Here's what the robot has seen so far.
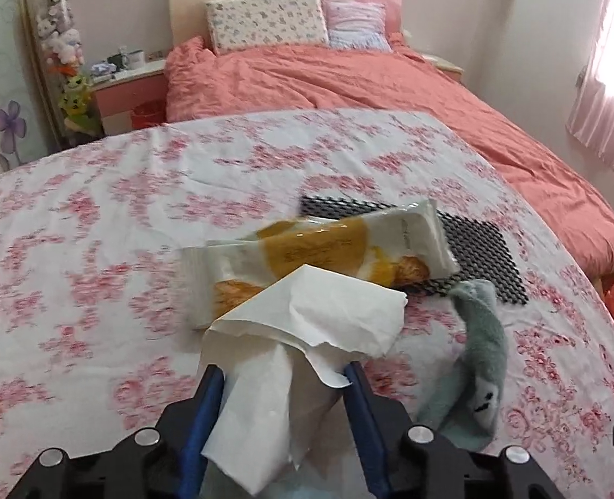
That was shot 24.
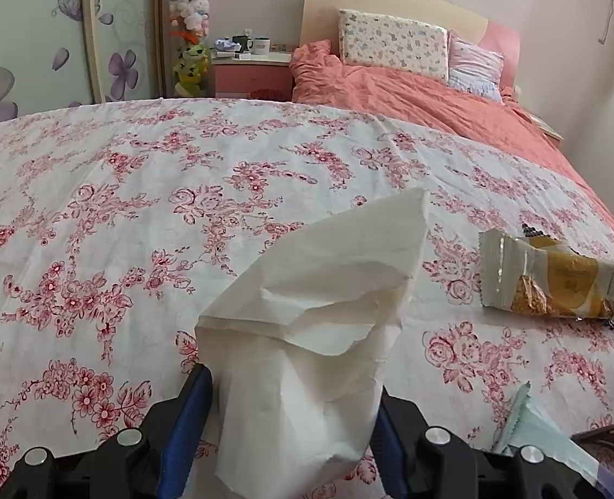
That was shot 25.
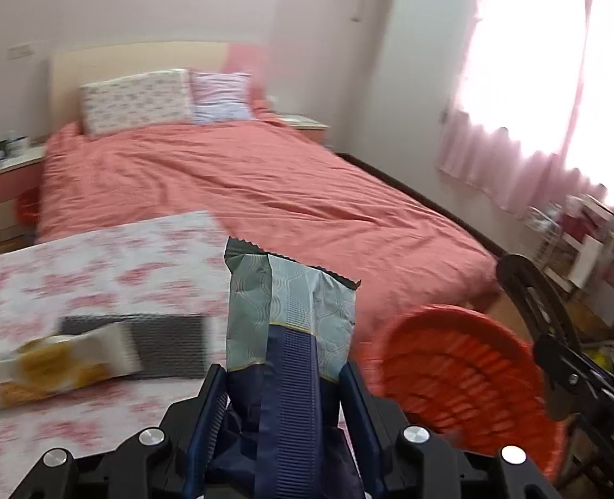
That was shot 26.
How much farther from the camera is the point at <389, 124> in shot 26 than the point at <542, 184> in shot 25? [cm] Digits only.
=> 254.6
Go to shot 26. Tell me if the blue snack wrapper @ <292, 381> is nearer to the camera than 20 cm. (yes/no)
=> yes
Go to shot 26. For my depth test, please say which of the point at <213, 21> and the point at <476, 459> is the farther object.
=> point at <213, 21>
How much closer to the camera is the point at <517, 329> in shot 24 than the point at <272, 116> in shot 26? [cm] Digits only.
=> 204.0
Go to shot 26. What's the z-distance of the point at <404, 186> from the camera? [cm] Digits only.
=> 289.6
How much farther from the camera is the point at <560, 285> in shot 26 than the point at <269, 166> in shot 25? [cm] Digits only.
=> 134.3
